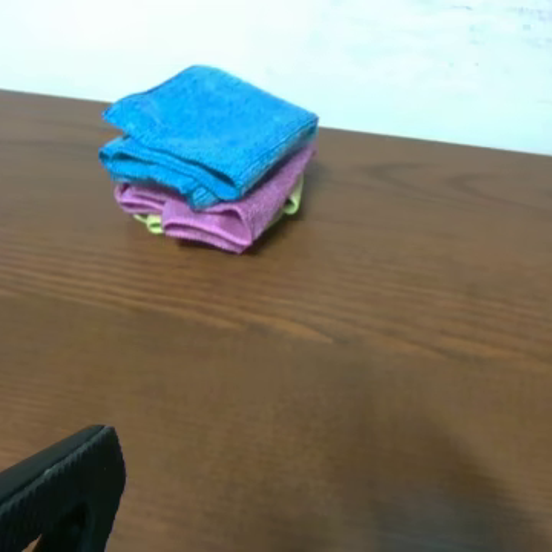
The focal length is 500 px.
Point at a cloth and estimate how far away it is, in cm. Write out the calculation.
Position in the image: (212, 131)
Edges: (112, 105), (275, 164)
Apparent size = sqrt((275 - 112)**2 + (164 - 105)**2) = 173 px
Real size ~ 13.0 cm
Depth = focal length * real size / apparent size = 500 * 13.0 / 173 = 37.6 cm
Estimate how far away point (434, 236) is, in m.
0.436
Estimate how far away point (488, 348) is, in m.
0.334
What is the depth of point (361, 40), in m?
0.566
